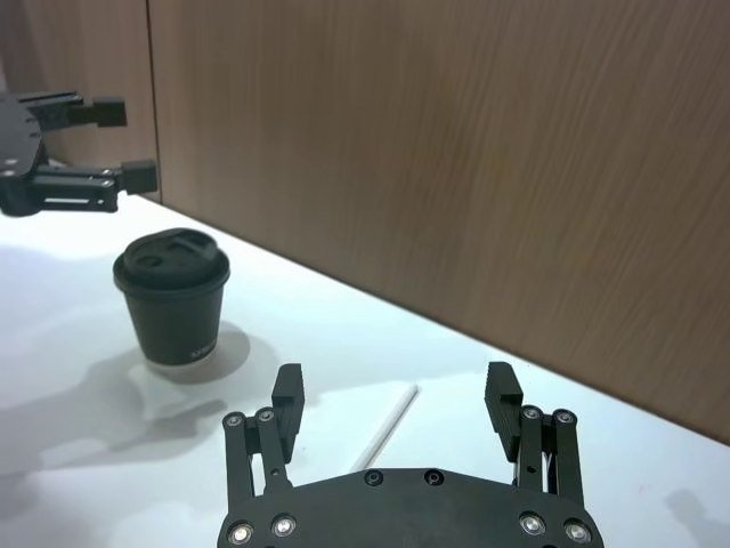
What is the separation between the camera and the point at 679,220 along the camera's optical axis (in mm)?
367

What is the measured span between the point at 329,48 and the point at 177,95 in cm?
24.6

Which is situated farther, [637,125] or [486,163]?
[486,163]

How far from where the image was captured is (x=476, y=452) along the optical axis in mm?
372

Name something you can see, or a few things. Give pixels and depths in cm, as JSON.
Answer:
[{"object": "black lidded cup", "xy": [175, 299], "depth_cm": 34.0}, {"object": "white straw", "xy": [387, 426], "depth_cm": 38.1}]

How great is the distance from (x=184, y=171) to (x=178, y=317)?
0.352 metres

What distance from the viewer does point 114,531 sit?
0.902 ft

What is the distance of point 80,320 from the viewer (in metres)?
0.430

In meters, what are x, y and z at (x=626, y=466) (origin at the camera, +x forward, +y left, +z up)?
(0.384, -0.225, -0.166)

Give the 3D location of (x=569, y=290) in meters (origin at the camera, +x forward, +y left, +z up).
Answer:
(0.435, -0.197, -0.016)

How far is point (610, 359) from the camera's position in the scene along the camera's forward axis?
1.448ft

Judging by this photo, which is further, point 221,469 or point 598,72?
point 598,72

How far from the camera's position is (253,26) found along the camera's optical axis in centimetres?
48.8

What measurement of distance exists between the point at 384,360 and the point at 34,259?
410mm

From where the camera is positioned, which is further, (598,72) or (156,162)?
(156,162)

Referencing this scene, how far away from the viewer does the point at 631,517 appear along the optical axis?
0.345m

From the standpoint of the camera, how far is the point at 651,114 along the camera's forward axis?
1.141 feet
